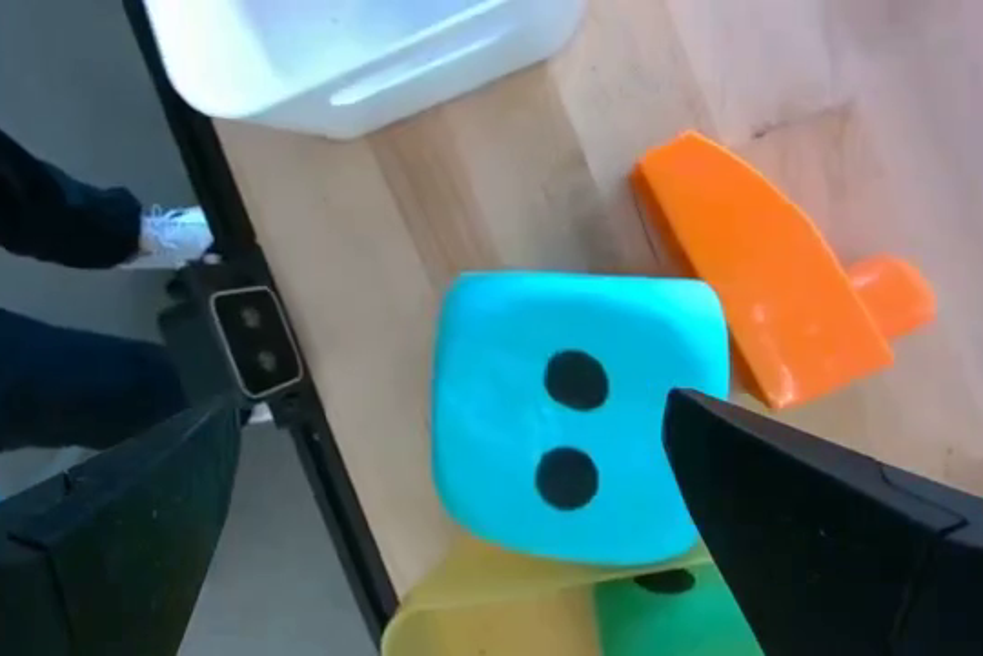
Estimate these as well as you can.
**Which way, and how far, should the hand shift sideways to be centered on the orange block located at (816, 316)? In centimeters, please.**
right 12 centimeters

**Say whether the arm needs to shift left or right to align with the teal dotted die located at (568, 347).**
right

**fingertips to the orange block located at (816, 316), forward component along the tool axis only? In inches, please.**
3 inches

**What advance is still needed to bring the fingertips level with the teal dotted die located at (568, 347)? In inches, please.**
2 inches

